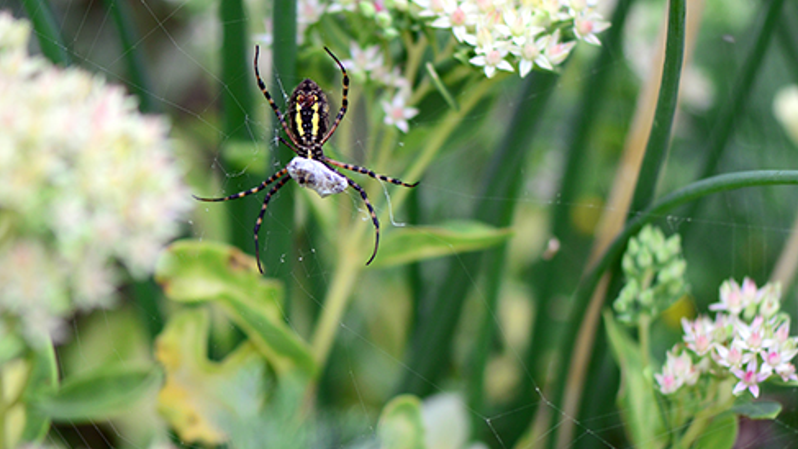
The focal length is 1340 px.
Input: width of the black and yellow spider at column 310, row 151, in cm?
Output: 4.7 centimeters
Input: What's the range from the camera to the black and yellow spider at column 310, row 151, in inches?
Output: 11.4 inches
